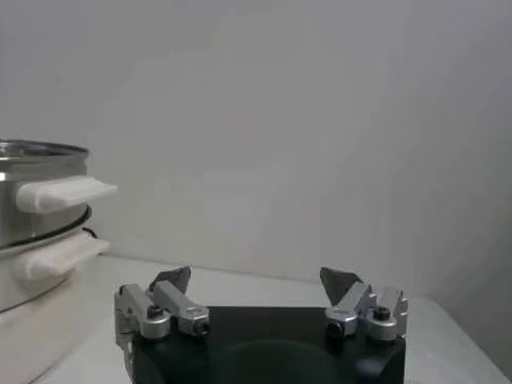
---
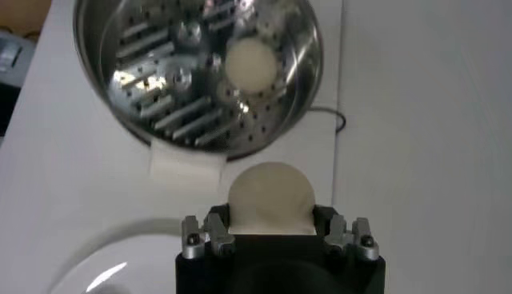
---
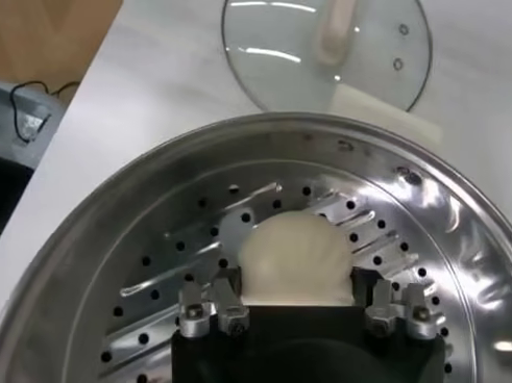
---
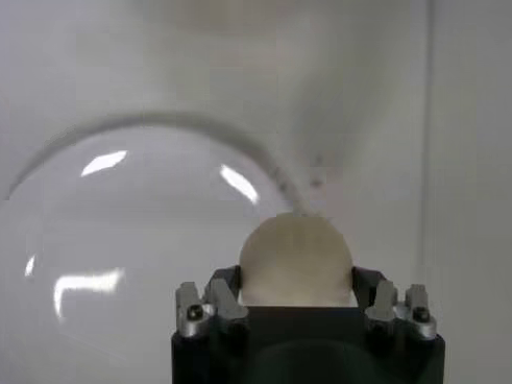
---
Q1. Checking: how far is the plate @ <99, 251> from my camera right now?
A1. 0.364 m

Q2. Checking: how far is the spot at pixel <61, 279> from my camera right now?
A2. 0.356 m

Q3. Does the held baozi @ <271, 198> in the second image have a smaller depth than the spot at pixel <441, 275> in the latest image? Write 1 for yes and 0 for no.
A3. 1

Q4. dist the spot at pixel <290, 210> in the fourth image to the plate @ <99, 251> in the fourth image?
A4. 0.208 m

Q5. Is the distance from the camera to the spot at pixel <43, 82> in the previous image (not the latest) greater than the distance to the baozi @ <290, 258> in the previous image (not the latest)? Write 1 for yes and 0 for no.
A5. 1

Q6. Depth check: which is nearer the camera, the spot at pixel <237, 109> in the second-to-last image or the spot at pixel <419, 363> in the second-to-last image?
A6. The spot at pixel <419, 363> in the second-to-last image

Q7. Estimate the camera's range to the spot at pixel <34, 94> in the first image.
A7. 0.633 m

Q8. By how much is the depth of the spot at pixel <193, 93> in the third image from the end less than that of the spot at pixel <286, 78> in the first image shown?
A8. 0.207 m

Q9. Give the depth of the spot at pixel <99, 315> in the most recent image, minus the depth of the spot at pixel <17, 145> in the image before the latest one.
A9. -0.575 m

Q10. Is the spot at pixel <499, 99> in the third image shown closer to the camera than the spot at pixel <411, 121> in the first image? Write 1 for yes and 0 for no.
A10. 1

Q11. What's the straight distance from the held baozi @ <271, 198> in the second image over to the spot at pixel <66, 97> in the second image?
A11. 0.447 m

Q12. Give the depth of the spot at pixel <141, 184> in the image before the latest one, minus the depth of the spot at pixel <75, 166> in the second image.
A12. -0.195 m

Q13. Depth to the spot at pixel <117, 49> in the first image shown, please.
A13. 0.604 m

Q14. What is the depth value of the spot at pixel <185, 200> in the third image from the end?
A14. 0.481 m

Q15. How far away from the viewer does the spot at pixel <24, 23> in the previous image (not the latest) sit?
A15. 1.204 m

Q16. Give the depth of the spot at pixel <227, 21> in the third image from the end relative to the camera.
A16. 0.383 m

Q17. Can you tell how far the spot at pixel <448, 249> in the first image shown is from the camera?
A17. 0.590 m

